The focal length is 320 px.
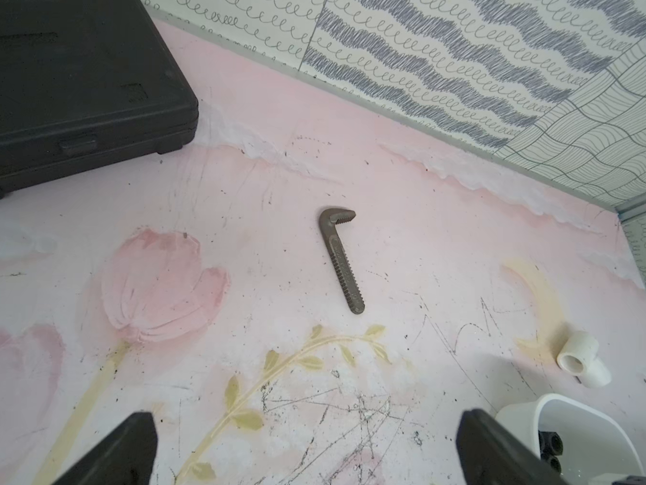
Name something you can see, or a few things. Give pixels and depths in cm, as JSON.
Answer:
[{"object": "toothed metal bar", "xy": [343, 257], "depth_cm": 42.2}, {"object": "black case", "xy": [2, 79], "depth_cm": 27.7}]

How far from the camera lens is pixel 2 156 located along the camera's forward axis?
264 millimetres

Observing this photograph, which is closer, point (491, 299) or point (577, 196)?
point (491, 299)

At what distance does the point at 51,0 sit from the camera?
33.0 cm

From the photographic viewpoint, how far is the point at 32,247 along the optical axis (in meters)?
0.295

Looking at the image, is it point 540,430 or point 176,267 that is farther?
point 540,430

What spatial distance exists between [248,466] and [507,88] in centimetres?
65.4

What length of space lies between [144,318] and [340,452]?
23.6cm

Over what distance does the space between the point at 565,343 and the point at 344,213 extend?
1.382ft

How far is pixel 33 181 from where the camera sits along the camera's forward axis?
0.308m

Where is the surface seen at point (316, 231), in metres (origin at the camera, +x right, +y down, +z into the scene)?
(-0.009, -0.013, 0.433)

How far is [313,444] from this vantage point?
0.325 m

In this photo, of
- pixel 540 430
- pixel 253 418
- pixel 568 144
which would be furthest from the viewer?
pixel 568 144

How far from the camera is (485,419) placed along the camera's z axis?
90mm

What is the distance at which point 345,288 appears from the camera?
407mm

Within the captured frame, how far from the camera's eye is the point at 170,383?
11.67 inches

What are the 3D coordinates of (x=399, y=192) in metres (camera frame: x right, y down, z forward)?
(0.121, -0.075, 0.527)

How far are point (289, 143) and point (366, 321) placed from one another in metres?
0.260
